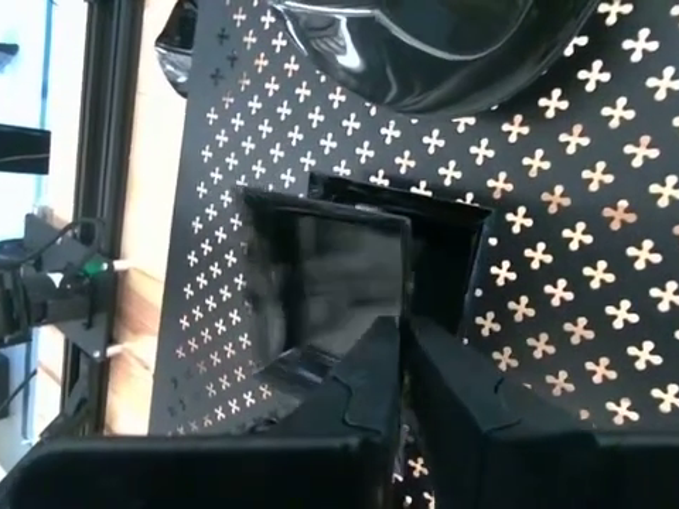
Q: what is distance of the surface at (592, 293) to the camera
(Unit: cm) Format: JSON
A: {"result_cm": 11.8}
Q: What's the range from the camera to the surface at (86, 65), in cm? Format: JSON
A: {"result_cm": 51.9}
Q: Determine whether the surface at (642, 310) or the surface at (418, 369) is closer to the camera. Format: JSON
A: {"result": "surface at (418, 369)"}
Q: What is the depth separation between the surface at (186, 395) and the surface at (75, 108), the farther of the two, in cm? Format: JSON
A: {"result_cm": 32.8}
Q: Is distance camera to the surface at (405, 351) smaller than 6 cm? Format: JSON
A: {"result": false}
